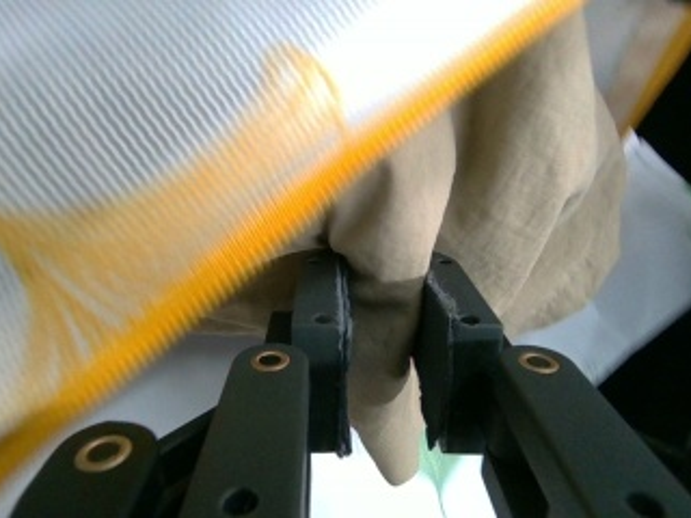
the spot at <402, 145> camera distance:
9.1cm.
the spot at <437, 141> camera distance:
9.8cm.
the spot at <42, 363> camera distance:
7.9cm.
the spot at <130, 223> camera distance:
7.9cm.
